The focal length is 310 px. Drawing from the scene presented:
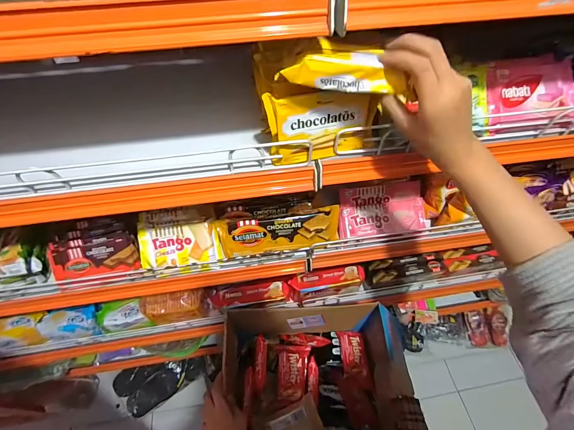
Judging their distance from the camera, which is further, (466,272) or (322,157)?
(466,272)

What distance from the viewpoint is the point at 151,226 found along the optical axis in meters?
0.585

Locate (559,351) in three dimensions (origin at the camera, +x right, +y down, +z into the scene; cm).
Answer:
(23.9, 12.0, 27.1)

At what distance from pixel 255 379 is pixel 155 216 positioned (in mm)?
422

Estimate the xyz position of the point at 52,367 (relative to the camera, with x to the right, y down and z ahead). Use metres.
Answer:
(-0.662, 0.431, 0.874)

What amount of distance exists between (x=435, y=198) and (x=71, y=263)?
27.04 inches

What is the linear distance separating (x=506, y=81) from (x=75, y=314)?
97.7 centimetres

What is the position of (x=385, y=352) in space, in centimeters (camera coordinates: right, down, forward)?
(20.4, 28.6, 64.2)

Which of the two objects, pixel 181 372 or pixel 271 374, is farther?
pixel 181 372

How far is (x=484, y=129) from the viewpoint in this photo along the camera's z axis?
428 mm

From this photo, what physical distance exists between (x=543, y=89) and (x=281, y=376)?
73.0 cm

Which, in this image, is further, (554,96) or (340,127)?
(554,96)

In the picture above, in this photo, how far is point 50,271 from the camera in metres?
0.557

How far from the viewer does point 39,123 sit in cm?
91.4

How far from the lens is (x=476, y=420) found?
1.180 meters

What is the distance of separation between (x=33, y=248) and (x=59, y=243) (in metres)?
0.051

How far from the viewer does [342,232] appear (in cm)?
62.1

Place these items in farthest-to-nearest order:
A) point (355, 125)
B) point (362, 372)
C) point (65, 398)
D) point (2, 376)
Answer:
point (65, 398) → point (2, 376) → point (362, 372) → point (355, 125)

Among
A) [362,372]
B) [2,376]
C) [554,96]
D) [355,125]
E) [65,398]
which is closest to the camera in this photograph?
[355,125]

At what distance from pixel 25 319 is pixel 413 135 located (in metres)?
0.927

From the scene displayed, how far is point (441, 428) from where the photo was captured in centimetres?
121.3

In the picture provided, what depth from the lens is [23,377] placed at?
87.7cm

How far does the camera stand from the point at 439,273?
84.5 cm
